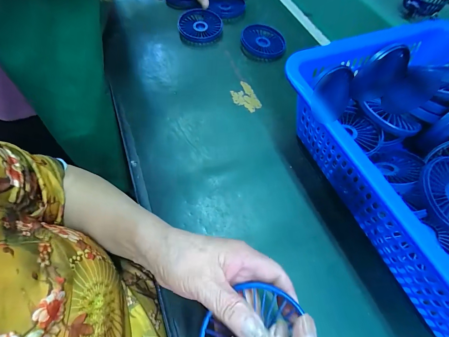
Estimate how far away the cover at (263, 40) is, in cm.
50.3
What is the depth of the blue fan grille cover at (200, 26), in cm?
52.1
